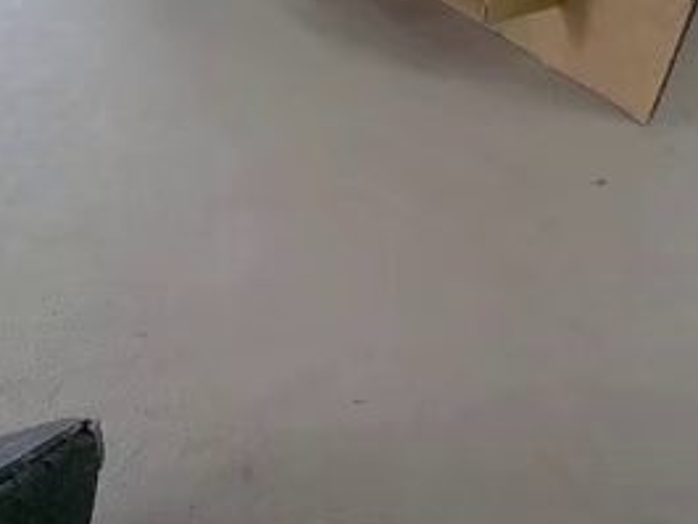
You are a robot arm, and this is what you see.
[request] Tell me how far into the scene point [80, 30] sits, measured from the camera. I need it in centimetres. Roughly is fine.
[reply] 19
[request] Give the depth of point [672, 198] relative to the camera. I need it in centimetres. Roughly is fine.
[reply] 17
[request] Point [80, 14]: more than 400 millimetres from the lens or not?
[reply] Nope
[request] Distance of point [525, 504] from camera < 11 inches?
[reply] Yep
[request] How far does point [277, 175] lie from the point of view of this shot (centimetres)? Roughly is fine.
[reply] 16
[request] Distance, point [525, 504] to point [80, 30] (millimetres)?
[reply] 118
